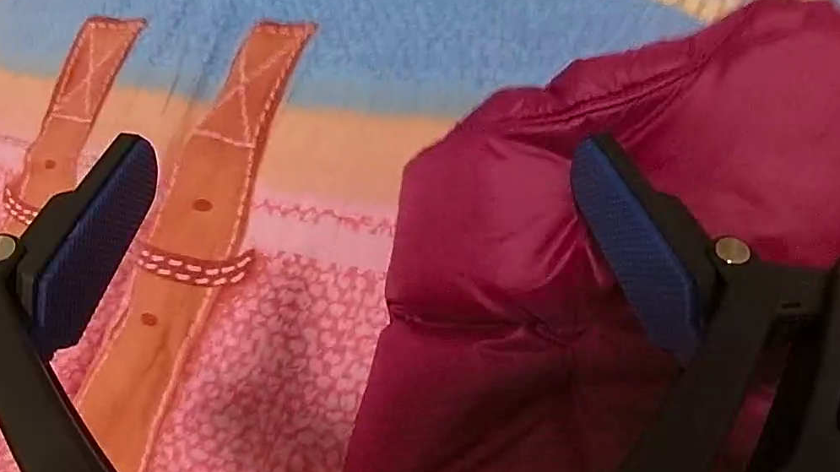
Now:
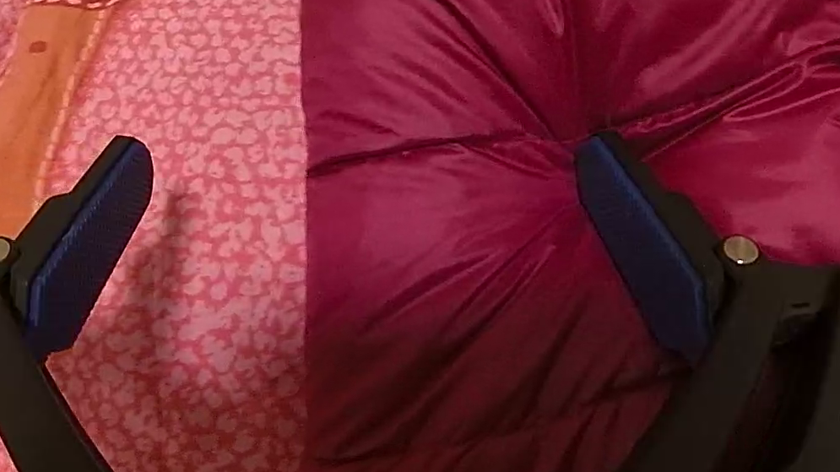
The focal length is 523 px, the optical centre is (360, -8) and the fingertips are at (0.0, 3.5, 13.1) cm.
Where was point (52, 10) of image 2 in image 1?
[162, 283]
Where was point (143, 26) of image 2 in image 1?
[246, 317]
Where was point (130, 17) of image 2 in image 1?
[235, 304]
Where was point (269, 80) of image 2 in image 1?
[353, 399]
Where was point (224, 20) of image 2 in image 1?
[320, 330]
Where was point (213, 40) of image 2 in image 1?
[308, 349]
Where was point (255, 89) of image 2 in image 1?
[340, 404]
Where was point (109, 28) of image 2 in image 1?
[215, 310]
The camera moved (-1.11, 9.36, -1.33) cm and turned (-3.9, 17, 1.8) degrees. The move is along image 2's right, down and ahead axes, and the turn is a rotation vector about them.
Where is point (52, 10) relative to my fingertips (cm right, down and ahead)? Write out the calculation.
Same point in image 1: (162, 283)
Lens distortion: too large to triangulate
Depth by eye: about 15.7 cm
Right of the camera: about -10.6 cm
Down from the camera: about 0.6 cm
Offset = (right, down, depth) - fingertips = (-10.6, 0.6, 15.7) - (0.0, 3.5, 13.1) = (-10.6, -2.9, 2.6) cm
Between the fingers? no
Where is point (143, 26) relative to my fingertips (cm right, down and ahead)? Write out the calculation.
Same point in image 1: (246, 317)
Lens distortion: too large to triangulate
Depth by eye: about 15.5 cm
Right of the camera: about -6.9 cm
Down from the camera: about 1.1 cm
Offset = (right, down, depth) - fingertips = (-6.9, 1.1, 15.5) - (0.0, 3.5, 13.1) = (-6.9, -2.4, 2.4) cm
Between the fingers? no
